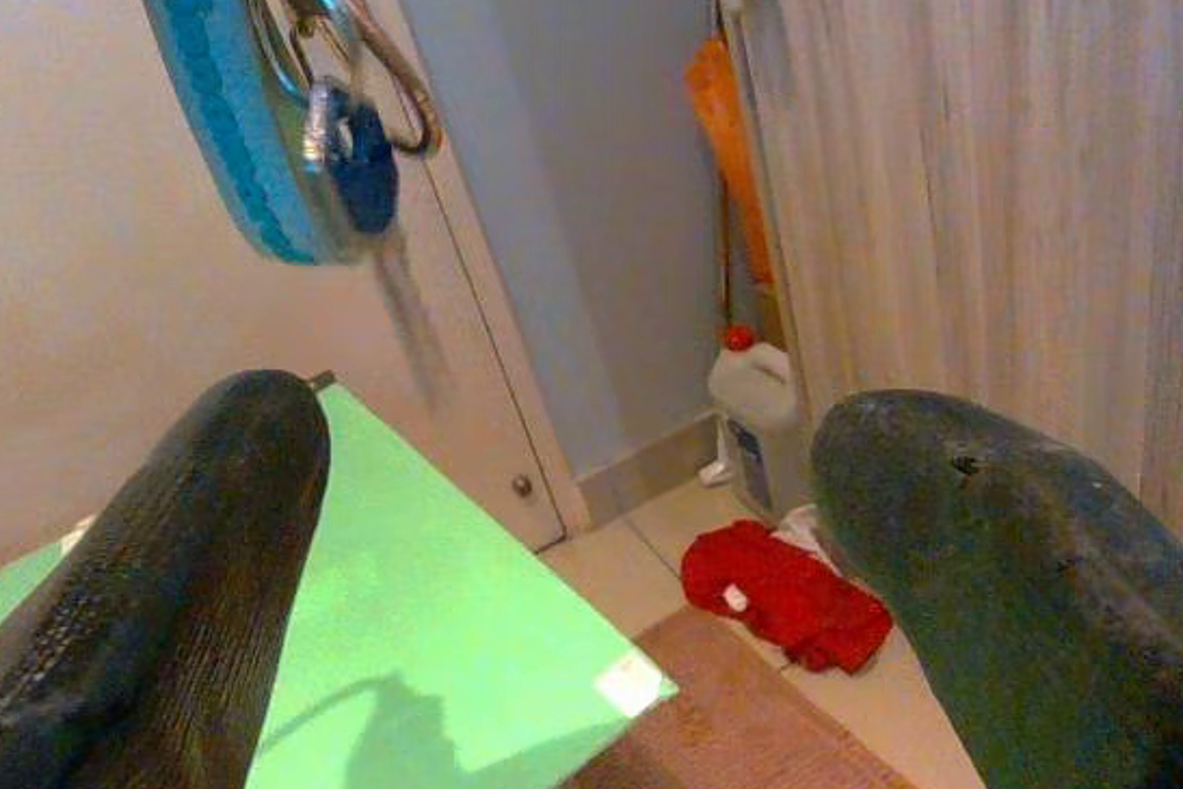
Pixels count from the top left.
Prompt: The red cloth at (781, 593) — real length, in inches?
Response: 10.4 in.

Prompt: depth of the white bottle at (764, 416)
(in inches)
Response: 41.4 in.

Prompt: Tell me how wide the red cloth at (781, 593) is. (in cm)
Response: 12.2 cm.

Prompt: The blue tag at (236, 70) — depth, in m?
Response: 0.111 m.

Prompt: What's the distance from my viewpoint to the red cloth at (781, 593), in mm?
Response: 1026 mm.

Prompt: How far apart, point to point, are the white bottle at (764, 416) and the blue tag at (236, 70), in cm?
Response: 100.3 cm.

